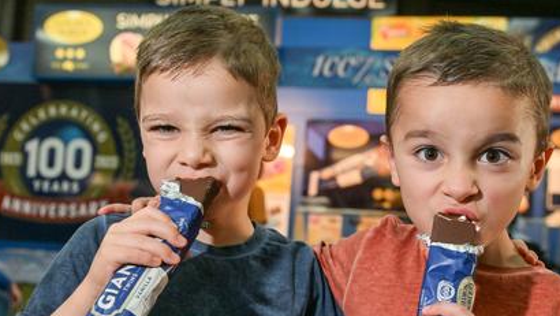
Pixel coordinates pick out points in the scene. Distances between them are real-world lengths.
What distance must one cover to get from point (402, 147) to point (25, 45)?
237 inches

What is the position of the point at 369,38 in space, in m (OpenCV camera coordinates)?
(0.63, -0.83, 5.71)

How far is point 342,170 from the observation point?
6066mm

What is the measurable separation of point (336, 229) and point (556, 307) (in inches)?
186

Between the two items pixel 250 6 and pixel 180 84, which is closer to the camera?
pixel 180 84

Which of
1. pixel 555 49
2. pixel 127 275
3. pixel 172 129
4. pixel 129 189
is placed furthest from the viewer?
pixel 129 189

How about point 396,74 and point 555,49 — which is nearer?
point 396,74

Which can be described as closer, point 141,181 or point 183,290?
point 183,290

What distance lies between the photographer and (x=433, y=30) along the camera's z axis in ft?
4.07

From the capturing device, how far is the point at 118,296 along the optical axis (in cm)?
99

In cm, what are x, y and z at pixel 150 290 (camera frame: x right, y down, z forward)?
(-16, 16, 101)

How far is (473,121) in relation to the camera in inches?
42.6

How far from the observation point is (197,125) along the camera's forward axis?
1172 mm

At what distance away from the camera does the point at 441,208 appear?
110 centimetres

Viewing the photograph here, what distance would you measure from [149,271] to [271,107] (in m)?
0.39

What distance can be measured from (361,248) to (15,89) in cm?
574

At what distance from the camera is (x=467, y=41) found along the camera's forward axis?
1.16 meters

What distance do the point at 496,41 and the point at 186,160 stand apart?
18.8 inches

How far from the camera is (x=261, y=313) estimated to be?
1265 mm

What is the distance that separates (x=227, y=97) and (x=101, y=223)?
0.29m

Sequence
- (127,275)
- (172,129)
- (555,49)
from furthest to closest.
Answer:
(555,49), (172,129), (127,275)

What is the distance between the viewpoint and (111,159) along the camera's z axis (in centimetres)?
645

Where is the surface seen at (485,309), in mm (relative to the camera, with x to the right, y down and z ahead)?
(309, 228, 1221)
